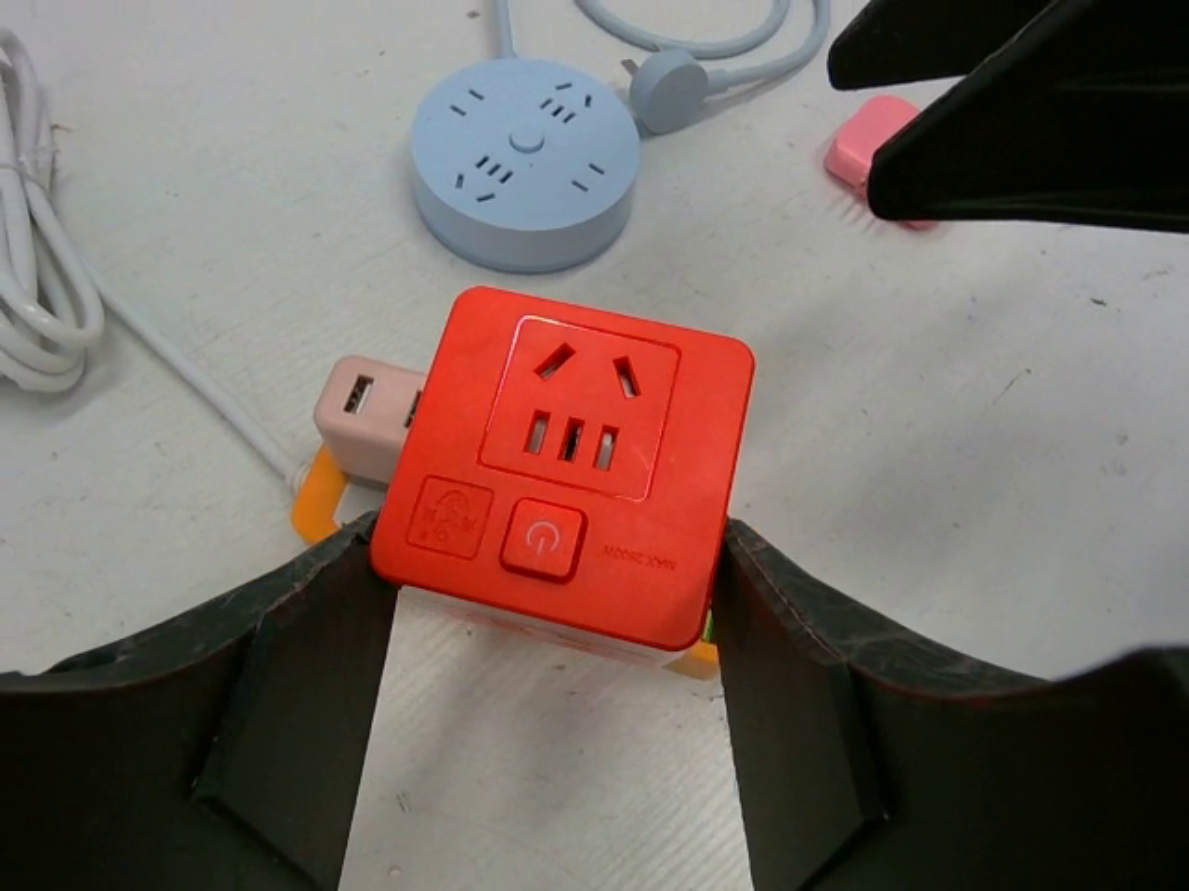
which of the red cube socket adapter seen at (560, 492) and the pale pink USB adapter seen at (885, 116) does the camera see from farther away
the pale pink USB adapter
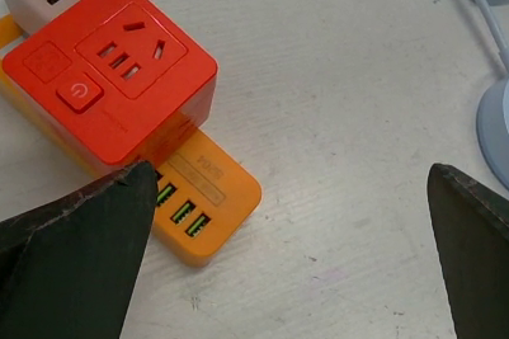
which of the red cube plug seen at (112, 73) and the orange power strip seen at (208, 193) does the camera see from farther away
the orange power strip
